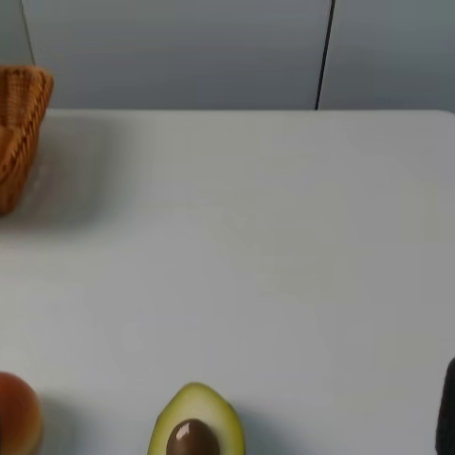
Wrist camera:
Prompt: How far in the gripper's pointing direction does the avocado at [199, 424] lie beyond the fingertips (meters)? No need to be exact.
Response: About 0.19 meters

